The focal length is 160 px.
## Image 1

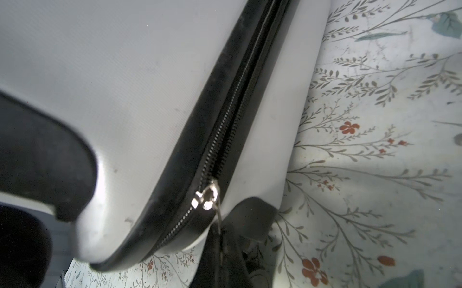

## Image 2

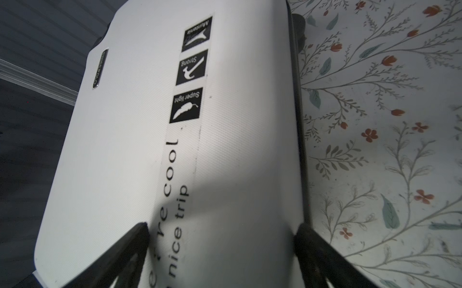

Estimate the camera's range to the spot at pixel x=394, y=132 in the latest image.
20.5 centimetres
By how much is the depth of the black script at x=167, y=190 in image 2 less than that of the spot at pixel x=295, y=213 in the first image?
6.0 centimetres
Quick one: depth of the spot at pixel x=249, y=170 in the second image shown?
8.5 centimetres
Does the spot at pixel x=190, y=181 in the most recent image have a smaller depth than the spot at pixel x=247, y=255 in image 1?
Yes
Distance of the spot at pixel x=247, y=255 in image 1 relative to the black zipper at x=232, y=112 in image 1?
15.5 centimetres
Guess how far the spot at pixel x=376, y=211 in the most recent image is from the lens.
19.5 centimetres
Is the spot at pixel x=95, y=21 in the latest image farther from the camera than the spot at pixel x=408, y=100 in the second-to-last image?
Yes
